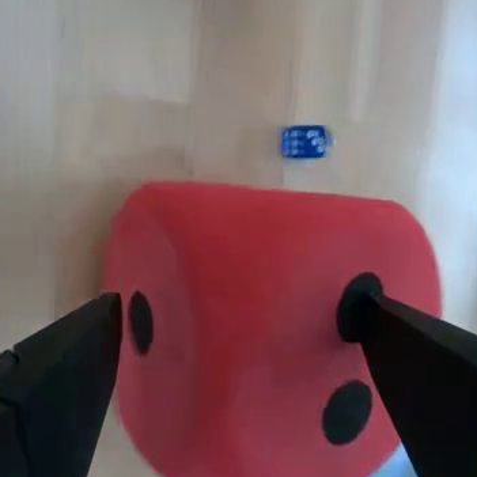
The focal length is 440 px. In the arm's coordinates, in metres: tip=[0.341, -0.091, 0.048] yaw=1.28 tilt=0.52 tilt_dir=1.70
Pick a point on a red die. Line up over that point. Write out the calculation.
Red die: pixel (276, 321)
Spot straight below the gripper: (246, 311)
Error right in the picture: about -0.003 m
Error up in the picture: about 0.002 m
Picture right, in the arm's axes = (cos(yaw), sin(yaw)) = (cos(1.28), sin(1.28)) = (0.287, 0.958)
Picture up, in the arm's axes = (-sin(yaw), cos(yaw)) = (-0.958, 0.287)
Move = error right * picture right + error up * picture up = -0.003 * (0.287, 0.958) + 0.002 * (-0.958, 0.287) = (-0.003, -0.002) m
Goal = tip + move = (0.341, -0.091) + (-0.003, -0.002) = (0.338, -0.093) m
Length of the move = sqrt((-0.003)^2 + (-0.002)^2) = 0.004 m
Lined up already (within 0.02 m)? 0.004 < 0.02, so yes
